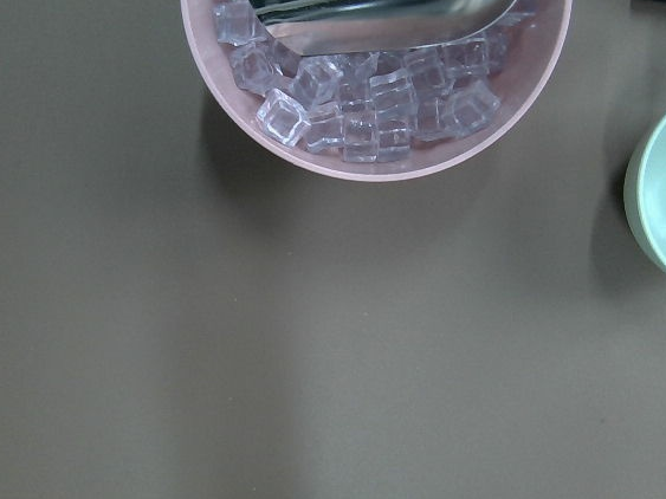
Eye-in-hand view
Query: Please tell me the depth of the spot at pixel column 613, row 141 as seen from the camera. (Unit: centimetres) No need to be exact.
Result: 37 cm
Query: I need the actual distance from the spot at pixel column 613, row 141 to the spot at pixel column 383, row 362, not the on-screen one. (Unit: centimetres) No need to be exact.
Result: 22 cm
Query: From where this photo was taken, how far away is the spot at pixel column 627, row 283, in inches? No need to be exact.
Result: 15 in
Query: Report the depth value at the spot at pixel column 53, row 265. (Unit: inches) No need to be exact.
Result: 15 in
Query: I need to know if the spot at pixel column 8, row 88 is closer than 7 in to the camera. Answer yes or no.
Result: no
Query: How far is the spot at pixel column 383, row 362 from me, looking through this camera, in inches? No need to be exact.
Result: 15 in
